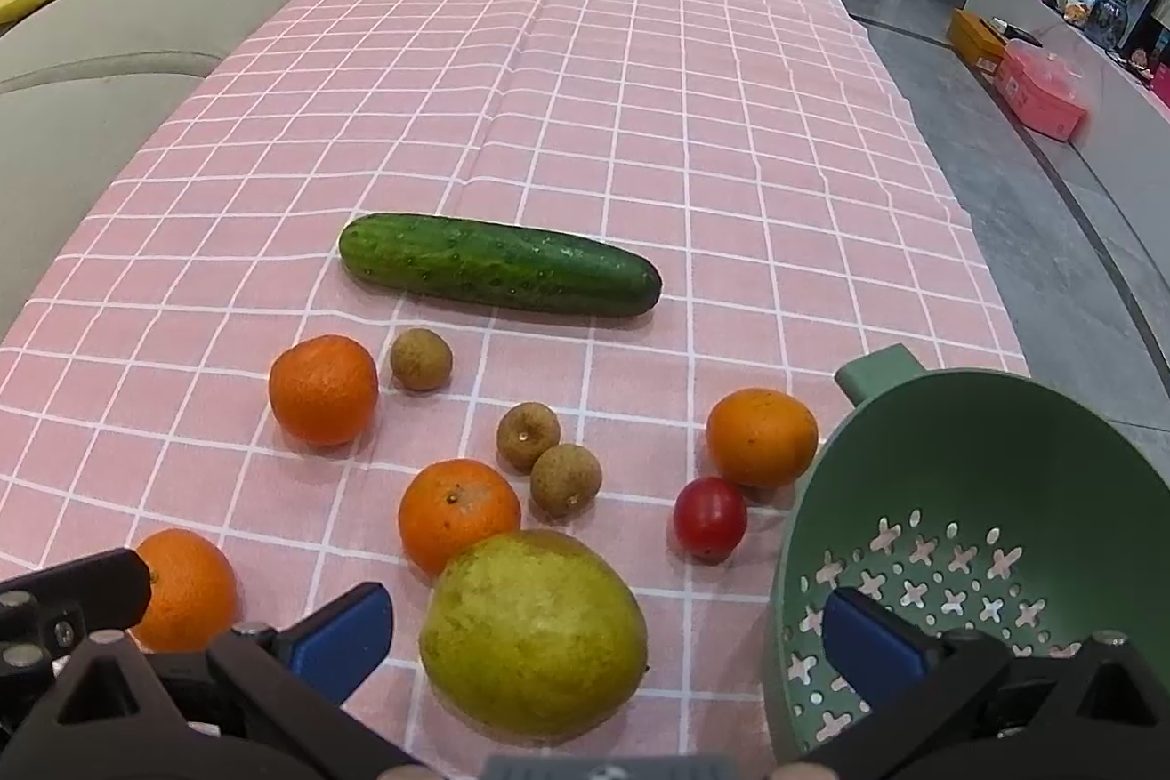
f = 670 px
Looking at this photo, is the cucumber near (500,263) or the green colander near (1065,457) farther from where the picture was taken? the cucumber
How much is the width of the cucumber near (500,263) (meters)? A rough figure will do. about 0.04 meters
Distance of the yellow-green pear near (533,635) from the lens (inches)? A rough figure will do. about 7 inches
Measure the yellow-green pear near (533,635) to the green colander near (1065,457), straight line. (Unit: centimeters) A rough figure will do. about 22 centimeters
